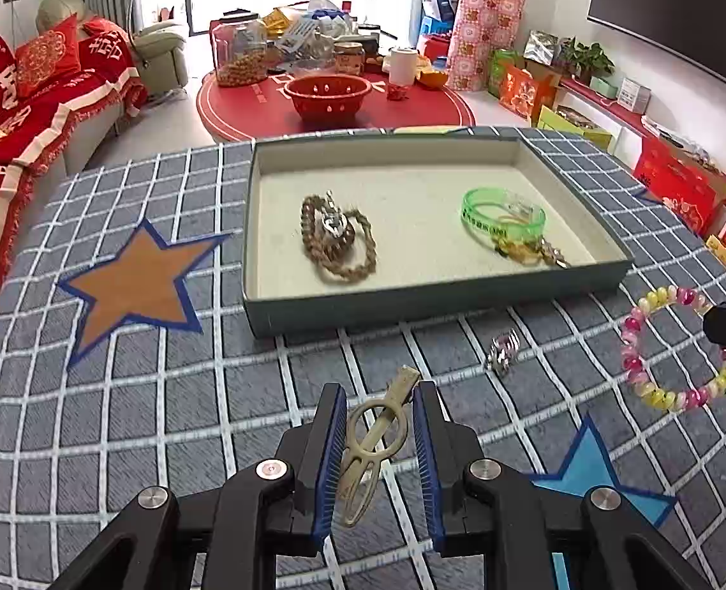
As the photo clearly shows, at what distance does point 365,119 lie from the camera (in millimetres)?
788

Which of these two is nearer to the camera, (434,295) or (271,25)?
(434,295)

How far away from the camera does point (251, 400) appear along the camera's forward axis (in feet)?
0.690

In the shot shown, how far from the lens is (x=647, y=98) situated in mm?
1532

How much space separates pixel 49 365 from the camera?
213mm

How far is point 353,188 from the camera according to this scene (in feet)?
1.176

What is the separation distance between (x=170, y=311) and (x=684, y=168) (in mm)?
1737

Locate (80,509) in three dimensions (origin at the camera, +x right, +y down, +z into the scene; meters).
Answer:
(-0.158, 0.118, 0.152)

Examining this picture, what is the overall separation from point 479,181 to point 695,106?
195.0 cm

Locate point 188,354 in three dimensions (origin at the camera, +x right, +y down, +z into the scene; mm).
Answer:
(-110, 37, 229)

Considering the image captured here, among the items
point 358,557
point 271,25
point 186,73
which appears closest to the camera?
point 358,557

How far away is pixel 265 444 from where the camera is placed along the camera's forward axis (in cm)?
19.3

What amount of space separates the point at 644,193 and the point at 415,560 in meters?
0.499

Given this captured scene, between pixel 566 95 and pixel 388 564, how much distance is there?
7.912 ft

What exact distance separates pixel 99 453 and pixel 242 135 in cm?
69.0

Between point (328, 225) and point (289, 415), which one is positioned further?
point (328, 225)

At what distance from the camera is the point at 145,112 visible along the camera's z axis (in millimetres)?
2015

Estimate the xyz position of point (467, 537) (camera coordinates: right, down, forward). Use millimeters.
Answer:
(19, 45, 62)

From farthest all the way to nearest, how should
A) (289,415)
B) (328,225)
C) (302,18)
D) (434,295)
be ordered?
(302,18), (328,225), (434,295), (289,415)

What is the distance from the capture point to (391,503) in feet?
0.571

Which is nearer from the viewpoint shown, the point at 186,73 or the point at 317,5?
the point at 317,5

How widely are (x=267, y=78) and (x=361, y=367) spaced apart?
1.080 meters

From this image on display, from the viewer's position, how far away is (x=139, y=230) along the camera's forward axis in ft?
1.037
